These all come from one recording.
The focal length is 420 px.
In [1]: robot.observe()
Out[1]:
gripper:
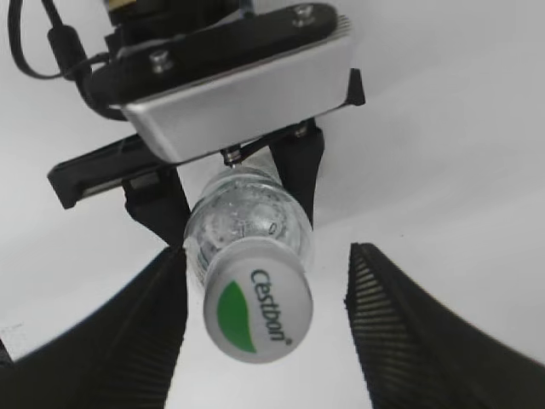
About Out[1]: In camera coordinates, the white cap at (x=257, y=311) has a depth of 11 centimetres.
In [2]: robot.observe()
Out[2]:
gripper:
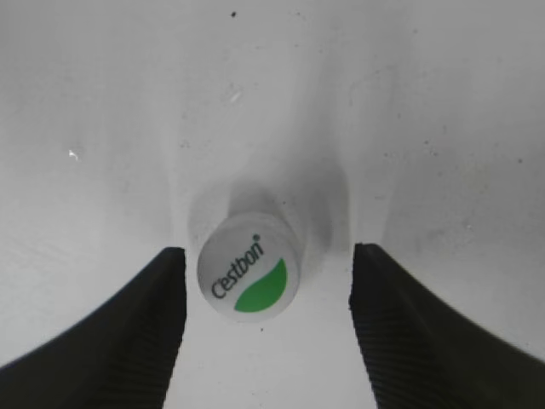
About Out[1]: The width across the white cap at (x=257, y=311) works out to 3 centimetres.
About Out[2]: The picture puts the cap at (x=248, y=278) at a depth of 12 centimetres.
